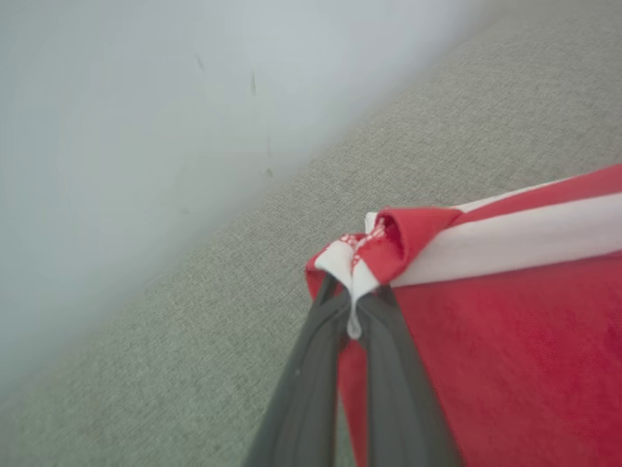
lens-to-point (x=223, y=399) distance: 12.3 centimeters
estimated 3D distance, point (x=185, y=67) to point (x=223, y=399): 24.6 centimeters
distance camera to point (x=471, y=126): 18.5 centimeters
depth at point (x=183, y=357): 14.1 centimeters
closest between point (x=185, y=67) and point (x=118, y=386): point (x=118, y=386)
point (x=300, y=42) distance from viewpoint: 30.6 centimeters
